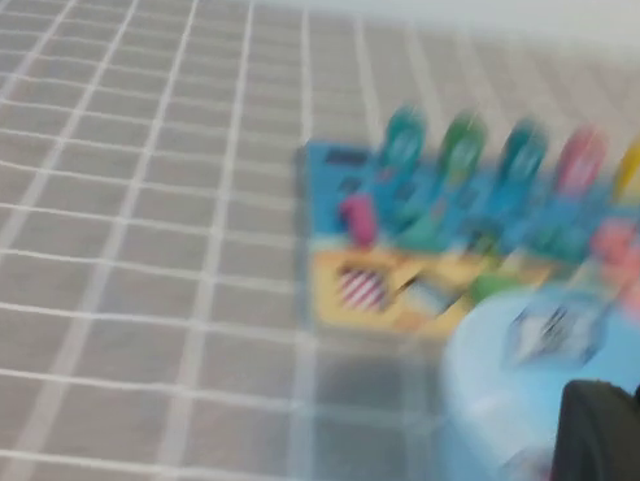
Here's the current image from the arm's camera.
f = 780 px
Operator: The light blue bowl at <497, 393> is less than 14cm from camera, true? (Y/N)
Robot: N
